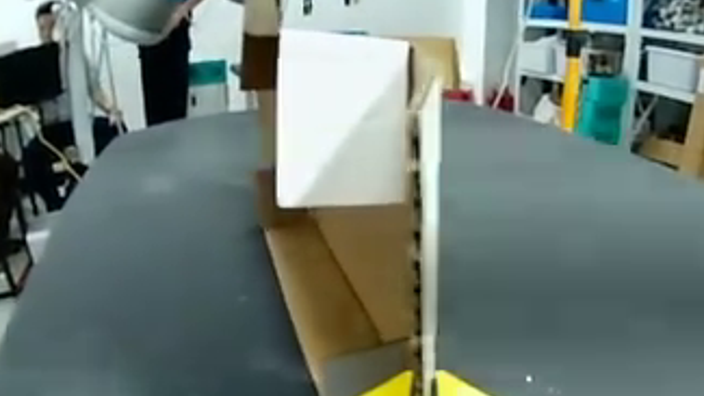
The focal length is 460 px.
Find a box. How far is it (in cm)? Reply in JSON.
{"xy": [341, 130], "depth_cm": 11.5}
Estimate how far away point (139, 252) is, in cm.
28.2
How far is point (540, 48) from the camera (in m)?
3.37
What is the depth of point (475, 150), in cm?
56.5
